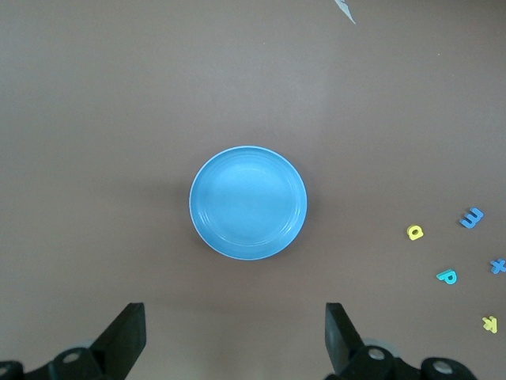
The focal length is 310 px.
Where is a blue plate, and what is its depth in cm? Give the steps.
Pixel: (248, 198)
Edges: (189, 203), (306, 203)
Span in the image = 306 - 189 = 117 px
Physical span ≈ 19.7 cm
Distance = focal length · physical span / span in the image = 310 · 19.7 / 117 = 52.2 cm
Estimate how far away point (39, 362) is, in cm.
58.0
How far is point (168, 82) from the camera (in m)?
0.499
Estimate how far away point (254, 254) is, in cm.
53.4
